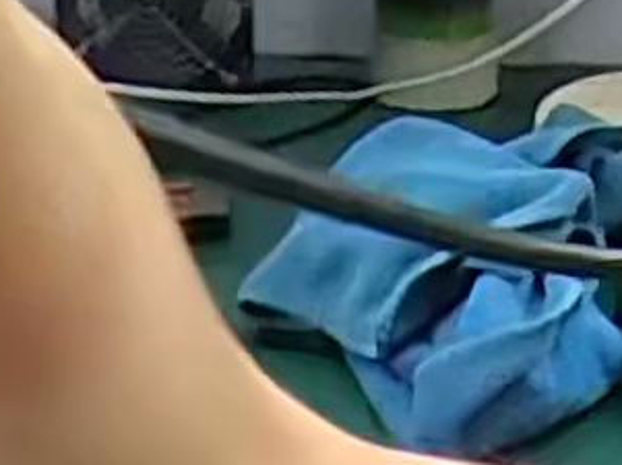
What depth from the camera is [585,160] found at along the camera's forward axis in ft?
2.112

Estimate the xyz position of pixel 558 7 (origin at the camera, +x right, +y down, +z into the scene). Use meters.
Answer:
(0.147, -0.134, 0.807)

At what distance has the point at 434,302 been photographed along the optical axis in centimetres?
51.8

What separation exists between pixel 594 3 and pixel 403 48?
0.122m

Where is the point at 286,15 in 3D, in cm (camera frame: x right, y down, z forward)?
(-1.8, -15.4, 97.8)

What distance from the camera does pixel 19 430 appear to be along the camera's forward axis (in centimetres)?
11.1

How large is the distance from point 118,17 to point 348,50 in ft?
0.546

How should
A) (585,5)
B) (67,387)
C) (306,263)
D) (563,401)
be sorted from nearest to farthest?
(67,387), (563,401), (306,263), (585,5)

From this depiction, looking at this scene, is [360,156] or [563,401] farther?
[360,156]

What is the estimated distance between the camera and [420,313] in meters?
0.515

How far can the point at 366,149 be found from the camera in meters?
0.598

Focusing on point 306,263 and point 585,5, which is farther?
point 585,5

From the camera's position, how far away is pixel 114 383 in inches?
4.49

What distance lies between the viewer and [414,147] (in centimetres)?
59.4

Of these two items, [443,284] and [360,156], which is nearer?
[443,284]

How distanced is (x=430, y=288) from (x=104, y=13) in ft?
1.518

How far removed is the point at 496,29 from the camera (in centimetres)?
86.3

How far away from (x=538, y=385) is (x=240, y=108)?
0.410m

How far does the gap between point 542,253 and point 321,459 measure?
12.5 cm

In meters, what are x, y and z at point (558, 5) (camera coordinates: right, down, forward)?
(0.149, -0.137, 0.815)

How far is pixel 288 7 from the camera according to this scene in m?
0.973

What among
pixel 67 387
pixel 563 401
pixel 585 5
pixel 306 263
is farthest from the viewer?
pixel 585 5
